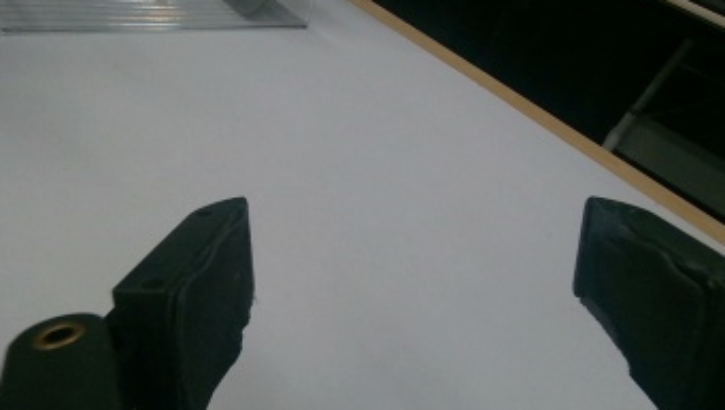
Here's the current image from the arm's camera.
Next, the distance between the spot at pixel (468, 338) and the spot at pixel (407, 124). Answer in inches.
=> 7.5 in
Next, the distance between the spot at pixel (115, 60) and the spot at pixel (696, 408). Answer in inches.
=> 13.6 in
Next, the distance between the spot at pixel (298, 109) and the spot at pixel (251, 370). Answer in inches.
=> 7.9 in
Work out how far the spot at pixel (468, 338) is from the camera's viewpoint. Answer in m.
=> 0.222 m
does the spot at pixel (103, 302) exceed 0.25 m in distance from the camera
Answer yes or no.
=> No
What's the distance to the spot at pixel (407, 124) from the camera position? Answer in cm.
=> 36.3 cm
